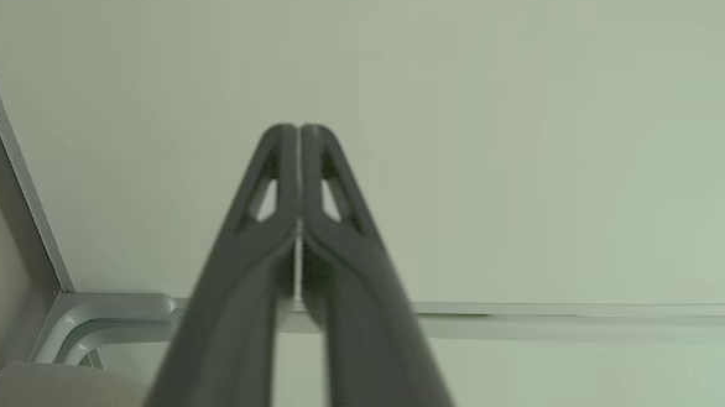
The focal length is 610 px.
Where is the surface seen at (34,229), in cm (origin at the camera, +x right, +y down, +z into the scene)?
(-52.6, 4.6, 92.1)

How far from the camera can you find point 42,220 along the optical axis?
81.3 cm

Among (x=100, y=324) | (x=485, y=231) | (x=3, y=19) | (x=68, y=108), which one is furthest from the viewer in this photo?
(x=100, y=324)

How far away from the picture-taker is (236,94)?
69.1 cm

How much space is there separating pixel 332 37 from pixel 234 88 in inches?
5.19

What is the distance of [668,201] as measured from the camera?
776 mm

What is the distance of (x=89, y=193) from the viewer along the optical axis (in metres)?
0.783

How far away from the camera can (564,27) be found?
2.064 ft

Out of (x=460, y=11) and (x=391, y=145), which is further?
(x=391, y=145)

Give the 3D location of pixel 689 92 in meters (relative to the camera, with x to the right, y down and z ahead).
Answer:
(0.346, -0.120, 0.675)

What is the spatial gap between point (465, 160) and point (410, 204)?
0.098 meters

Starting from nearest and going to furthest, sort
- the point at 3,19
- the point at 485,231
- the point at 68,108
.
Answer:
1. the point at 3,19
2. the point at 68,108
3. the point at 485,231

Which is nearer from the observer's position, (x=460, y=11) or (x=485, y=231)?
(x=460, y=11)

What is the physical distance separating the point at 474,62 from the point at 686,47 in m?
0.209

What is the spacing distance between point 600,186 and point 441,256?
222 mm

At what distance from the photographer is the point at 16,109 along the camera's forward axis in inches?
27.37

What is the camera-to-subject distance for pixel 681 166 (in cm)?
74.0

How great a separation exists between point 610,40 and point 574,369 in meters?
0.553

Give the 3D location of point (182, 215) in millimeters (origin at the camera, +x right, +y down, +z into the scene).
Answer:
(-246, 18, 811)

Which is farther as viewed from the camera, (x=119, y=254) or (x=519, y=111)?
(x=119, y=254)

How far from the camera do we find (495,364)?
99.8 cm

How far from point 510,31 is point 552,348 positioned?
530mm

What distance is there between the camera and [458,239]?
2.747 feet
